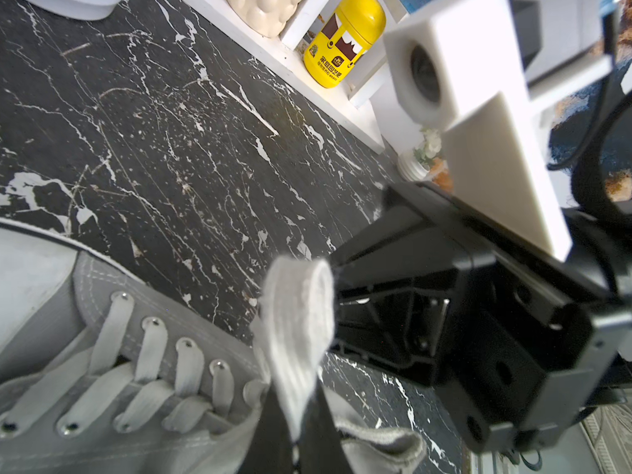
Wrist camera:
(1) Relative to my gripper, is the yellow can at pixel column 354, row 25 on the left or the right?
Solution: right
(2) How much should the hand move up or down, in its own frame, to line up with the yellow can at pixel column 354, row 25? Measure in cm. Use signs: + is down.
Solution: -13.5
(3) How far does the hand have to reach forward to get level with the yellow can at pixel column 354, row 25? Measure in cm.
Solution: 38.8
